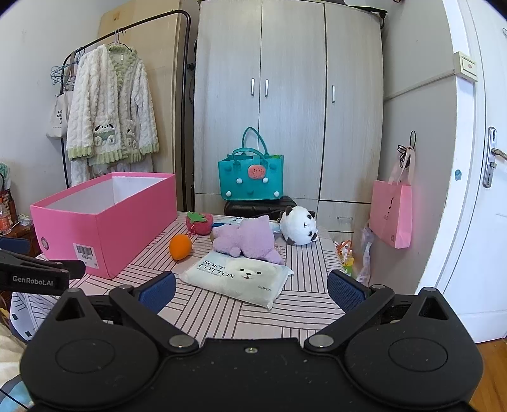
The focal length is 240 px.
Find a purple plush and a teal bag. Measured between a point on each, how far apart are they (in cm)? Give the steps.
Purple plush: pixel (252, 238), depth ≈ 36.7 cm
Teal bag: pixel (256, 176), depth ≈ 102.0 cm
Difference across the image ≈ 21.6 cm
Depth difference = 102.0 - 36.7 = 65.3 cm
Distance = √(difference across the image² + depth difference²) = √(21.6² + 65.3²) = 68.8 cm
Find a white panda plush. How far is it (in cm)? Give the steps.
Pixel: (298, 225)
Opposite edges: (298, 206), (298, 244)
Apparent span = 244 - 206 = 38 px
Actual span ≈ 7.0 cm
Distance from the camera = focal length · actual span / apparent span = 240 · 7.0 / 38 = 44.2 cm
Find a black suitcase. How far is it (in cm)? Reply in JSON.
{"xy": [234, 208], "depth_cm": 105.6}
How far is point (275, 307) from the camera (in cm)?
28.0
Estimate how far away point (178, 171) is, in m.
1.38
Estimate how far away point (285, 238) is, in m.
0.45
